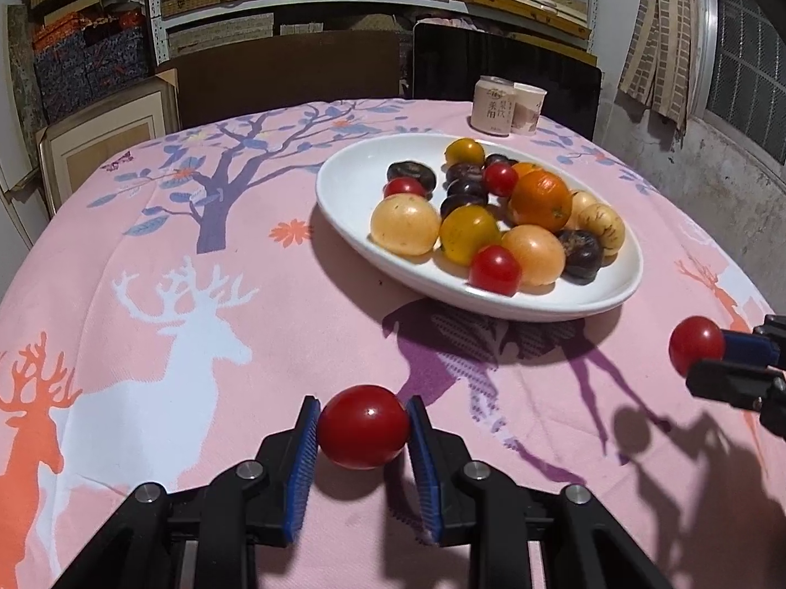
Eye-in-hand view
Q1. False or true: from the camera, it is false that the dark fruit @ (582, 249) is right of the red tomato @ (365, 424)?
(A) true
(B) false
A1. (B) false

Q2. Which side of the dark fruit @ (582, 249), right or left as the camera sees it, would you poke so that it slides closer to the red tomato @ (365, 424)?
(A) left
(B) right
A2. (B) right

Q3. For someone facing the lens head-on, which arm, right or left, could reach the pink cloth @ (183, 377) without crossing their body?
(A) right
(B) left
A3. (A) right

